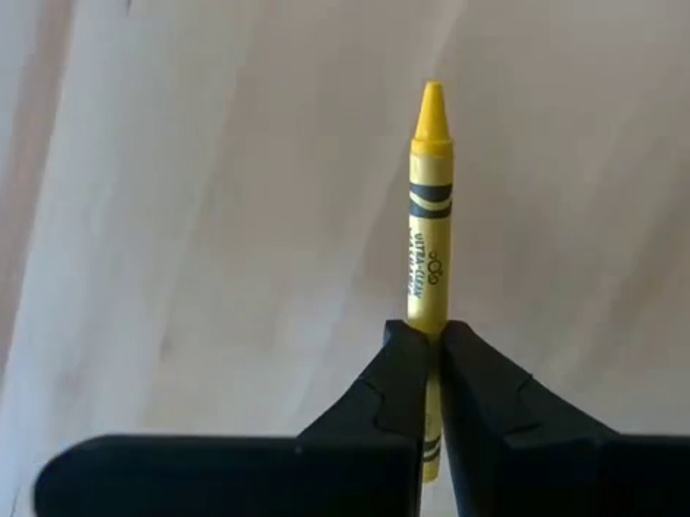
Pixel (x=603, y=409) further away than the yellow crayon @ (x=429, y=200)? Write 1 for yes and 0 for no. Answer: 1
what is distance of pixel (x=662, y=257) to the camera
No need to be exact. Answer: around 106 mm
For the log: distance between the yellow crayon @ (x=429, y=200) and pixel (x=559, y=152)? No need to be exact. Answer: around 39 mm
